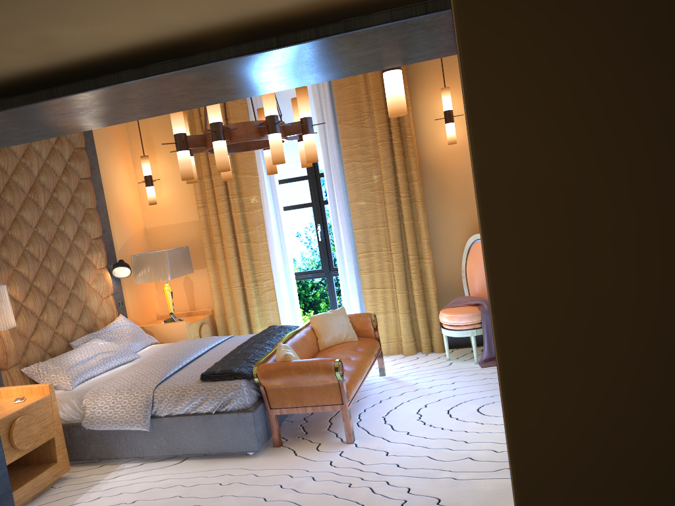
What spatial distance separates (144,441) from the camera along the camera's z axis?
415 centimetres

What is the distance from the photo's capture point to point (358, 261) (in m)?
6.04

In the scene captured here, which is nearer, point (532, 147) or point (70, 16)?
point (532, 147)

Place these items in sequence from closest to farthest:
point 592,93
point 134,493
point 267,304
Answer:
1. point 592,93
2. point 134,493
3. point 267,304

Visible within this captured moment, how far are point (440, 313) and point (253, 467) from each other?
2.42 meters

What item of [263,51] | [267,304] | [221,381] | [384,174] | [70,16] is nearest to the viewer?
[70,16]

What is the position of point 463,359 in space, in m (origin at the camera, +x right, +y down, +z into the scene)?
(1.19, 0.89, 5.53)

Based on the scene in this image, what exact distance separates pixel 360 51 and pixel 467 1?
2.86 ft

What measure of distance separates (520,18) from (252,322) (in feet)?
17.9

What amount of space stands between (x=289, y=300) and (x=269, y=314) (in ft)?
0.88

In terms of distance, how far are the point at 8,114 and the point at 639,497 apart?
7.30 feet

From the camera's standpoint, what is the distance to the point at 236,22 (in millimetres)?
1748

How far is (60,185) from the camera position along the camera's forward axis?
5.29m

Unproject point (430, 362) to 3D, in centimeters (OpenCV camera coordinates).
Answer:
(89, 93, 558)

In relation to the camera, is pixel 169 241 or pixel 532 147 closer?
pixel 532 147

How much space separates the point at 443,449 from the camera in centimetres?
368

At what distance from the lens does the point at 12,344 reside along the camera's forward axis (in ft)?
14.8

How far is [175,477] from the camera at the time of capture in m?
3.85

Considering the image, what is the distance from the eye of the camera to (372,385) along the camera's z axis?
17.0 ft

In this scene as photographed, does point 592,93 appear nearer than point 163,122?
Yes

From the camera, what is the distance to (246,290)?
6266 millimetres

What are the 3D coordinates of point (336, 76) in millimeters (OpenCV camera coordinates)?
(-4, -732, 2268)

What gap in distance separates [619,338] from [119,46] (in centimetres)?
161
